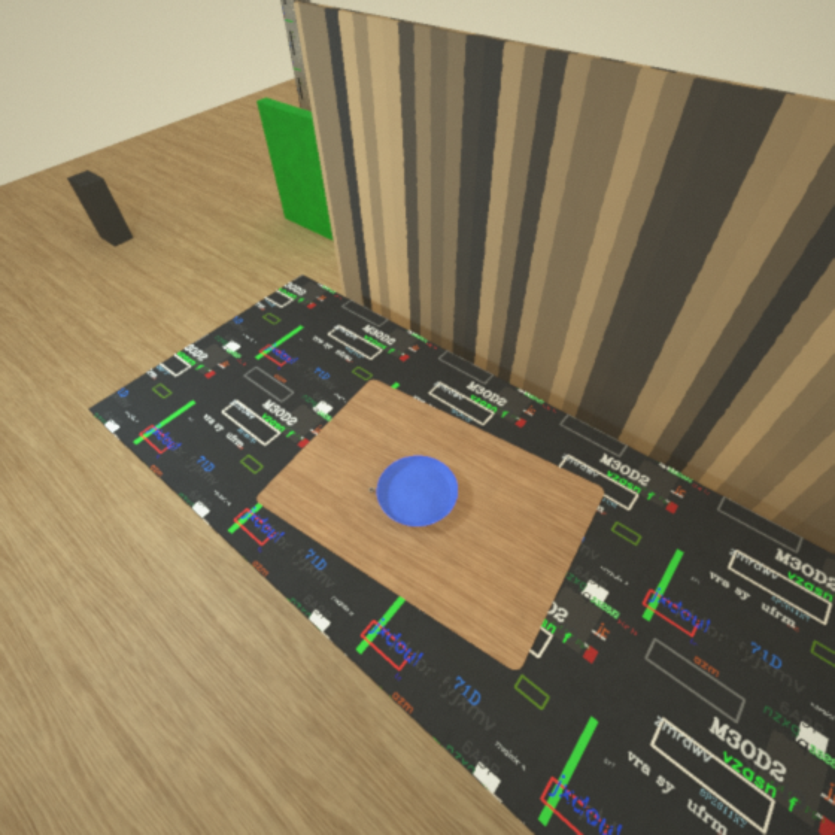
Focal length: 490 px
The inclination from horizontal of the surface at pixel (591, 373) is 90°.
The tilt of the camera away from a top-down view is 39°.
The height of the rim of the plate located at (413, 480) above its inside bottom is 1.3 cm.
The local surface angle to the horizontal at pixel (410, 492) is 0°.
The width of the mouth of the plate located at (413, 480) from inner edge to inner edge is 15.5 cm.
